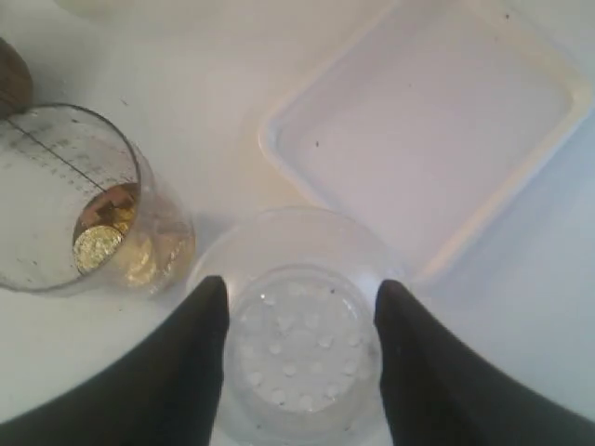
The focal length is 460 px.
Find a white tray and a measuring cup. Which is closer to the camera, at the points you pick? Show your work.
White tray: at (439, 111), depth ≈ 37.0 cm
Measuring cup: at (96, 203), depth ≈ 31.2 cm
Comparison: 31.2 < 37.0
Closer to the camera: measuring cup
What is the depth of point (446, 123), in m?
0.368
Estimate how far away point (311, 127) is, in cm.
36.7
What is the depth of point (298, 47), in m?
0.386
